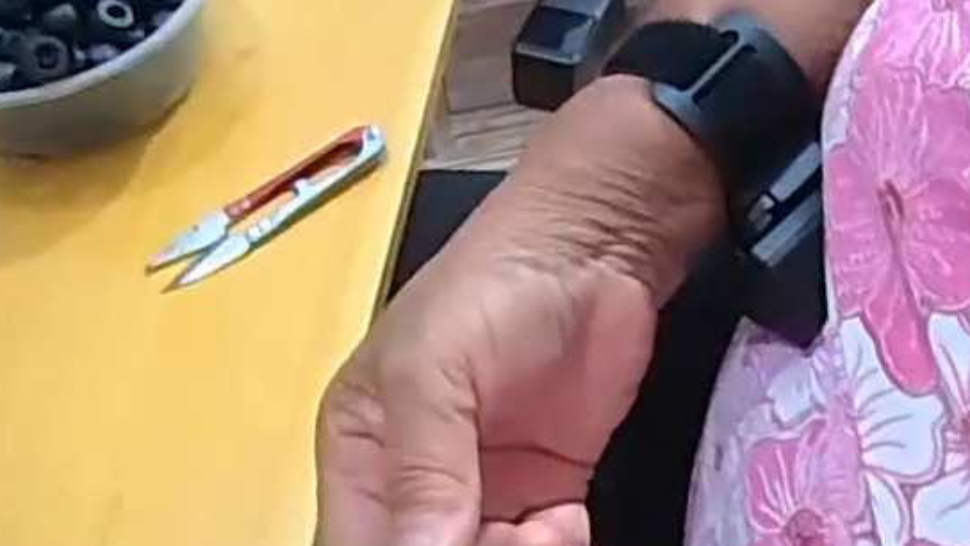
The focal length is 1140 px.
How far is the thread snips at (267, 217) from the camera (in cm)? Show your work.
Edges: (152, 274), (384, 134)
Physical size ≈ 10.7 cm
Size in the image = √((384 - 152)² + (274 - 134)²) = 271 px
Depth = focal length × physical size / size in the image = 1140 × 10.7 / 271 = 45.0 cm
